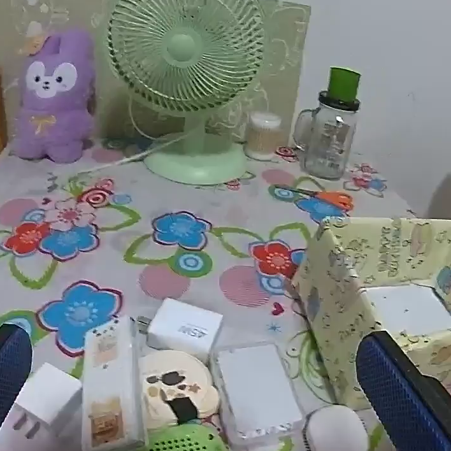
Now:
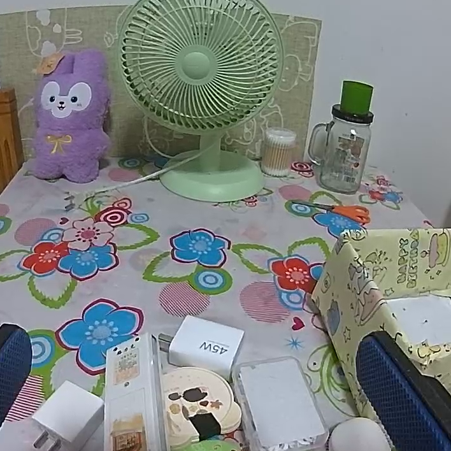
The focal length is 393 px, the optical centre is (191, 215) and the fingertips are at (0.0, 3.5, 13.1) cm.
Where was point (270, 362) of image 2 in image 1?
[249, 346]
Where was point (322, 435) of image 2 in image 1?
[299, 421]
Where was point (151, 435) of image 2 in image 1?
[128, 418]
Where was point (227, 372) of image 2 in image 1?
[206, 356]
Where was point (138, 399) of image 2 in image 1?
[117, 381]
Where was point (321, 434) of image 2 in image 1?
[298, 420]
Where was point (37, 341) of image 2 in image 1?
[18, 322]
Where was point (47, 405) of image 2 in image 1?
[26, 387]
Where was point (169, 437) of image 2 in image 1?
[146, 420]
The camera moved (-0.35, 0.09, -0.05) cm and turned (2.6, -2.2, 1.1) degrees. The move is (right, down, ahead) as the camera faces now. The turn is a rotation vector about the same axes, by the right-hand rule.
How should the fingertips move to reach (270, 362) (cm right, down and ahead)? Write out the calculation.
Match in image 1: (249, 346)
Lens distortion: too large to triangulate
Depth ≈ 29.9 cm
Right of the camera ≈ 6.4 cm
Down from the camera ≈ 11.9 cm
Offset = (right, down, depth) - fingertips = (6.4, 11.9, 29.9) - (0.0, 3.5, 13.1) = (6.4, 8.4, 16.8) cm
Between the fingers? no
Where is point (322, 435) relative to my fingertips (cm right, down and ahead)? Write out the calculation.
Match in image 1: (299, 421)
Lens distortion: too large to triangulate
Depth ≈ 24.0 cm
Right of the camera ≈ 9.4 cm
Down from the camera ≈ 15.8 cm
Offset = (right, down, depth) - fingertips = (9.4, 15.8, 24.0) - (0.0, 3.5, 13.1) = (9.4, 12.3, 10.9) cm
Between the fingers? no
